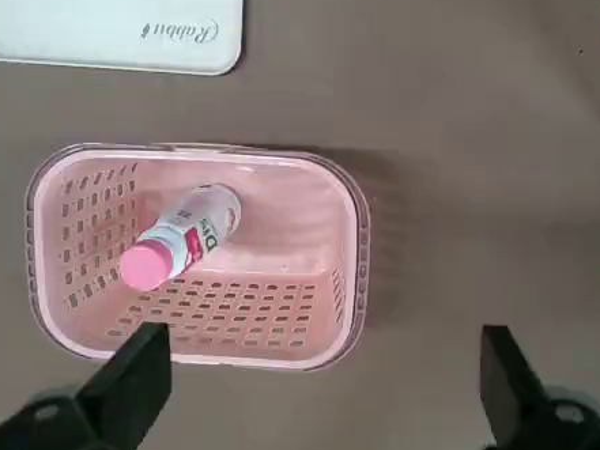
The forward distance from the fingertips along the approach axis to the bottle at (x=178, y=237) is 29.5 centimeters.
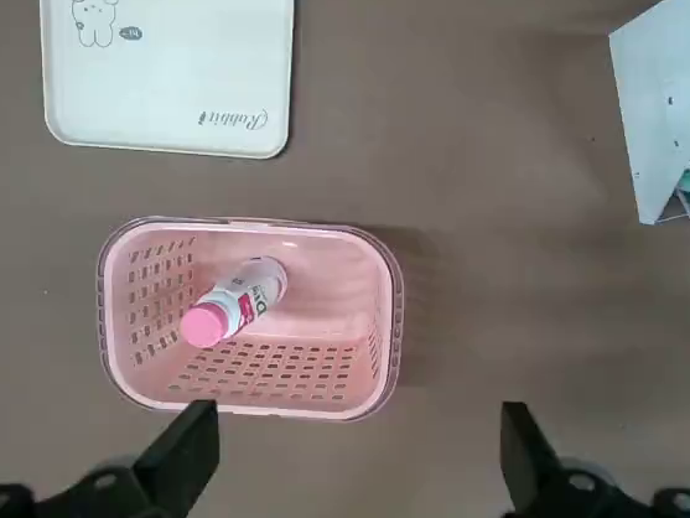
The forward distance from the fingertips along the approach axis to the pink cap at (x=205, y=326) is 27.0 centimeters.
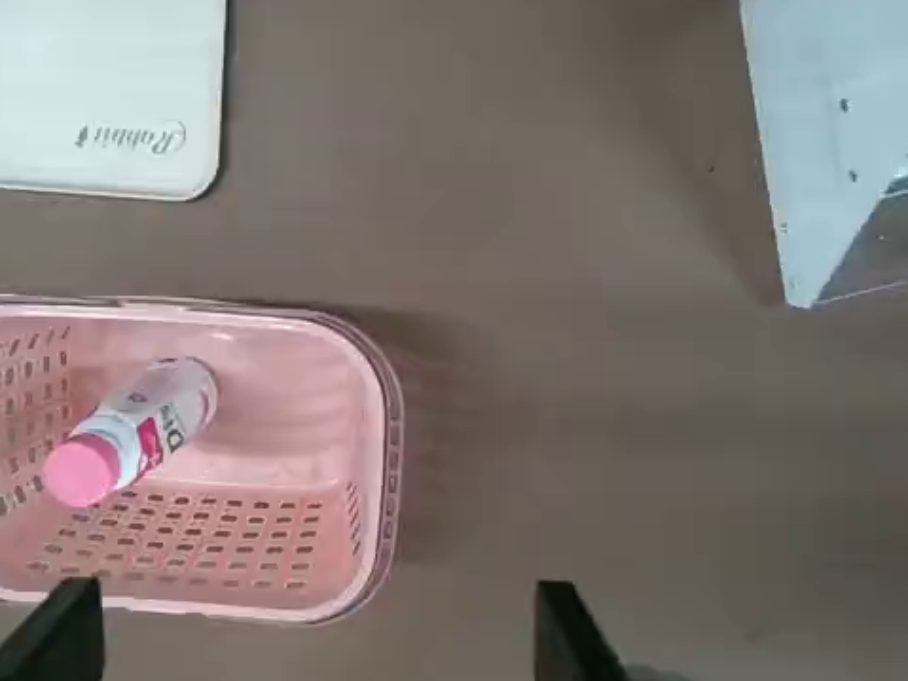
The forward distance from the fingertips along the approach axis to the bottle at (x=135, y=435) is 29.0 centimeters.
